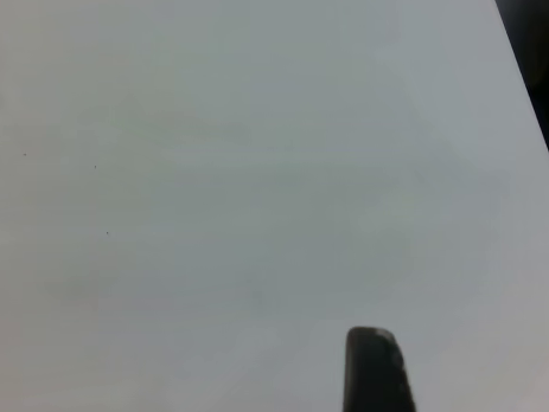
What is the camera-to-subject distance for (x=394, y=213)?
0.532 metres

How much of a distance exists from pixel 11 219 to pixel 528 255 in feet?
1.212

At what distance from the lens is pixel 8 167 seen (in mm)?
543

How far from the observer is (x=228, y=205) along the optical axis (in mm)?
532

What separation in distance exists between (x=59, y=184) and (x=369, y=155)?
0.236m

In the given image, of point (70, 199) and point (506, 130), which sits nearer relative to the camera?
point (70, 199)

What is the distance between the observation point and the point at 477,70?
600 millimetres

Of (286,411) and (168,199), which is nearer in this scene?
(286,411)

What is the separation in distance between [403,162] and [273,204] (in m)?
0.106

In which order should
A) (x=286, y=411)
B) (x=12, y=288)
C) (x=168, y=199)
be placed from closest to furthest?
(x=286, y=411)
(x=12, y=288)
(x=168, y=199)

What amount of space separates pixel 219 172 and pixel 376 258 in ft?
0.437

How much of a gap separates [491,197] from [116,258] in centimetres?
27.6

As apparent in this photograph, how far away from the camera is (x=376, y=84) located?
0.591m

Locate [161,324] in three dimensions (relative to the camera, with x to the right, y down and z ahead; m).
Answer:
(-0.076, 0.080, 0.485)

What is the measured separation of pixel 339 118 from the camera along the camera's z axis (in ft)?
1.879

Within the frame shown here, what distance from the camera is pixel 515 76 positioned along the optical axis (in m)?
0.598

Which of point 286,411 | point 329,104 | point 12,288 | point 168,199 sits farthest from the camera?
point 329,104

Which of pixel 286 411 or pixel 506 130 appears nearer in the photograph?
pixel 286 411

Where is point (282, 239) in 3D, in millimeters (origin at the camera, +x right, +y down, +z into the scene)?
(6, 24, 518)

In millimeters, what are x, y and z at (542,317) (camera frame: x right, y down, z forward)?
(178, 74, 494)

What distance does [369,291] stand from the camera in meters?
0.500

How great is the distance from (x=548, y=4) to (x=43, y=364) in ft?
2.572

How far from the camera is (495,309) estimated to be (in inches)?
19.55
